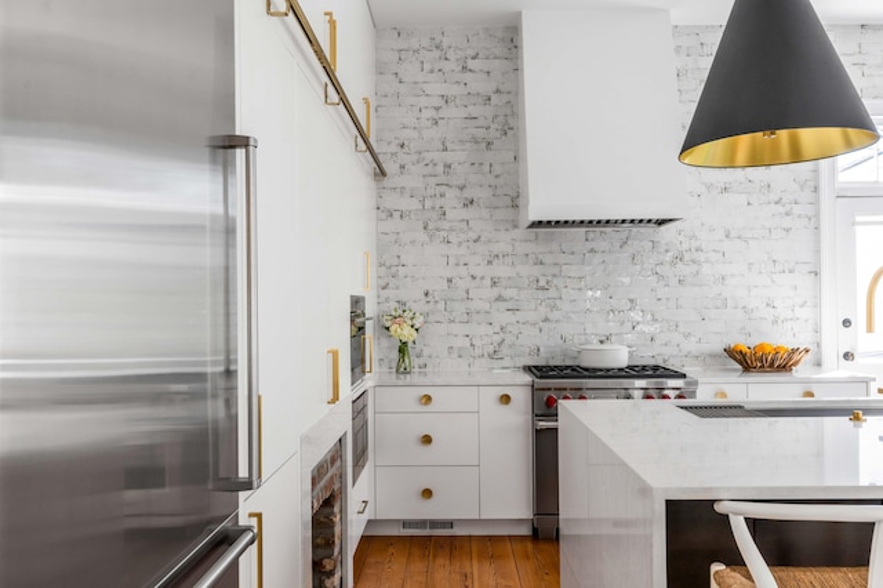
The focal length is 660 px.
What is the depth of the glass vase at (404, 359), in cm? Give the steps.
Edges: (406, 342), (402, 374)
Actual span ≈ 19.5 cm
Span in the image = √((406 − 402)² + (374 − 342)²) = 32 px
Depth = focal length × actual span / span in the image = 660 × 19.5 / 32 = 402.2 cm
